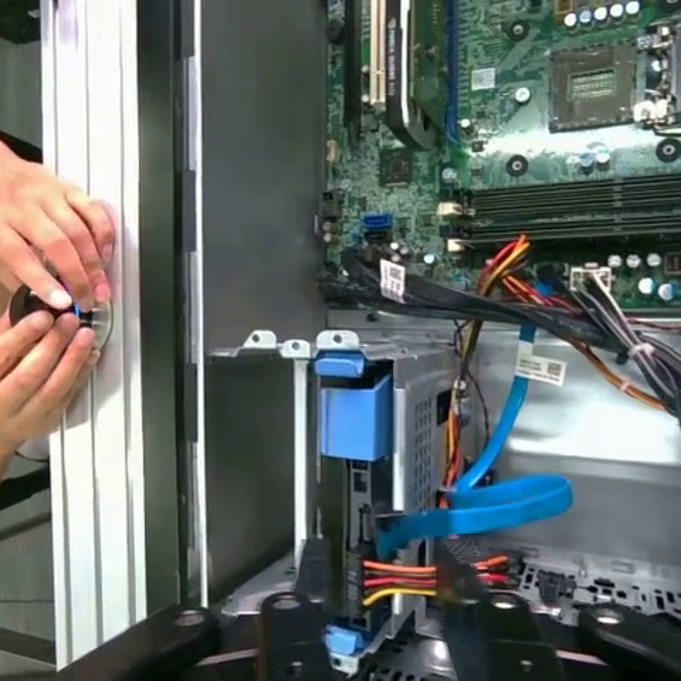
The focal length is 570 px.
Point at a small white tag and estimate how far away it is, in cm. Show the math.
Location: (532, 368)
Edges: (517, 357), (565, 369)
Apparent span = sqrt((565 - 517)^2 + (369 - 357)^2) = 49 px
Actual span: about 2.3 cm
Distance from the camera = focal length * actual span / apparent span = 570 * 2.3 / 49 = 26.8 cm
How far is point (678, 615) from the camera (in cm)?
27.3
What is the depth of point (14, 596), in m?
1.726
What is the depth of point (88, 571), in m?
0.499
